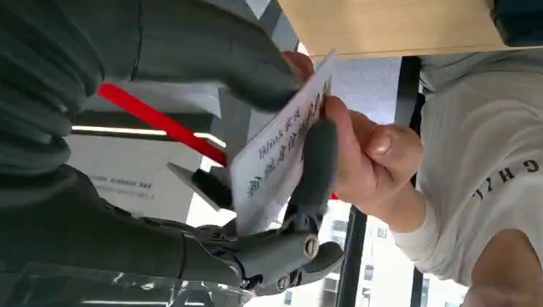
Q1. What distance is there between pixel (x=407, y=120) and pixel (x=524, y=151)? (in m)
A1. 0.317 m

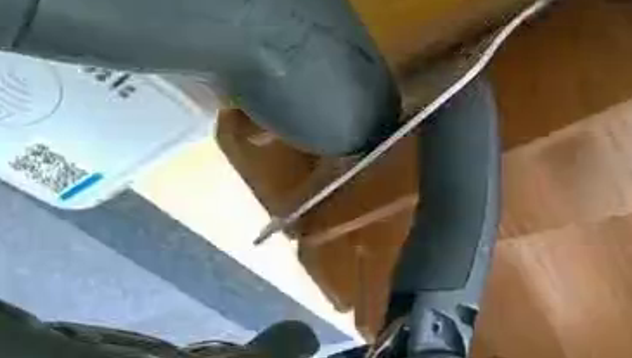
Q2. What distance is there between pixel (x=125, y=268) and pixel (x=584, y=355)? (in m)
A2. 1.585 m

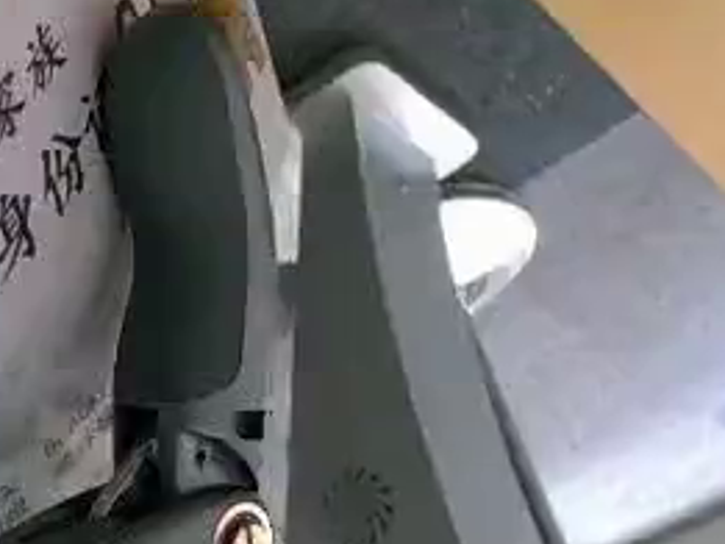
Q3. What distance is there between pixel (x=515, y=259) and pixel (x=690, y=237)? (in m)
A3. 0.335 m

